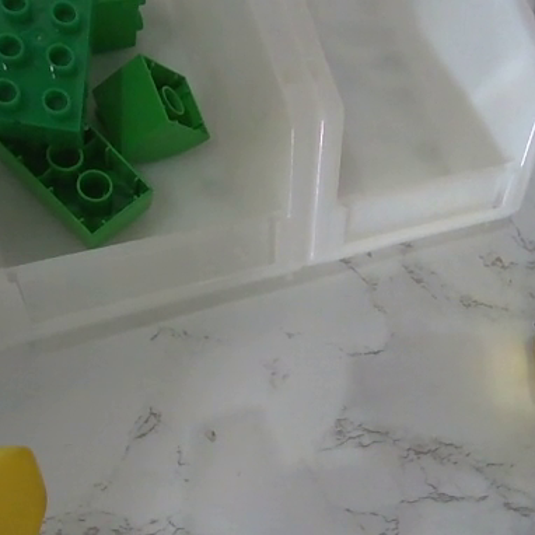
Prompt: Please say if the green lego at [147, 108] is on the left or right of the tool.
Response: left

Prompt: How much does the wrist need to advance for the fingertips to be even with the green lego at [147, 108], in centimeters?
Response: 16.2 cm

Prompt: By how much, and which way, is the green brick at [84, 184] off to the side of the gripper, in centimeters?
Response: left by 9.2 cm

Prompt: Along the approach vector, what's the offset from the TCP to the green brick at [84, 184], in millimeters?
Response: 140 mm

